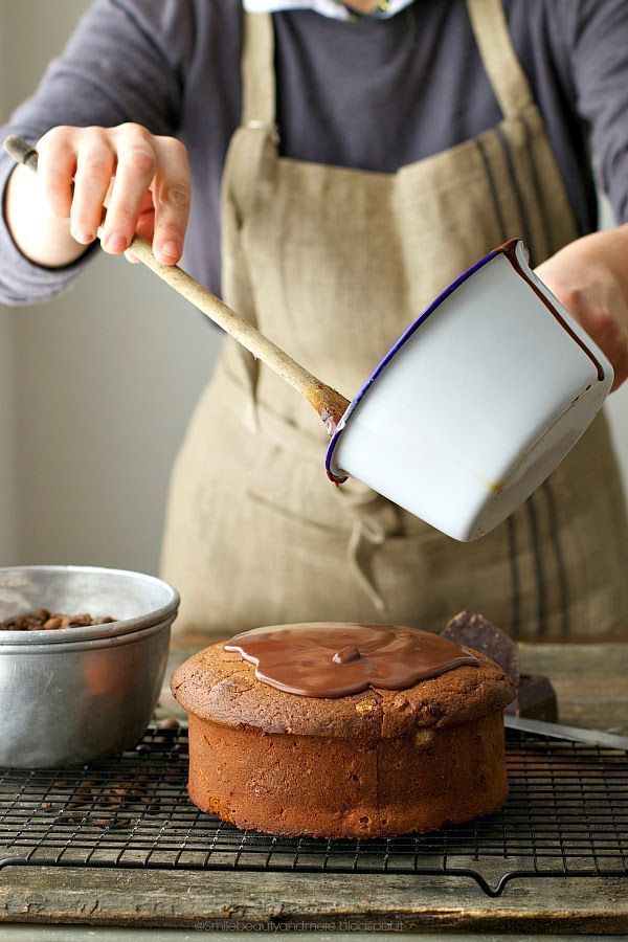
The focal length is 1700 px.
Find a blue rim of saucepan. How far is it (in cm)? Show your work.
Position in the image: (396, 351)
Edge pixels: (324, 464), (517, 240)
Span in pixels = sqrt((517 - 324)^2 + (464 - 240)^2) = 296 px
Actual span ≈ 14.4 cm
Depth = focal length * actual span / span in pixels = 1700 * 14.4 / 296 = 82.7 cm
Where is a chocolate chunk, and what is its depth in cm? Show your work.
Position in the image: (485, 641)
Edge pixels: (453, 618), (518, 665)
Span in pixels = sqrt((518 - 453)^2 + (665 - 618)^2) = 80 px
Actual span ≈ 5.2 cm
Depth = focal length * actual span / span in pixels = 1700 * 5.2 / 80 = 110.5 cm
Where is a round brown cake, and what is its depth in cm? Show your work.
Position in the image: (344, 743)
Edge pixels: (191, 737), (501, 749)
Span in pixels = sqrt((501 - 191)^2 + (749 - 737)^2) = 310 px
Actual span ≈ 17.3 cm
Depth = focal length * actual span / span in pixels = 1700 * 17.3 / 310 = 94.9 cm
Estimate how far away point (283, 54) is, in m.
1.434
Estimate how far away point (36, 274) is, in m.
1.237
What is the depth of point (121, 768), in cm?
102.9
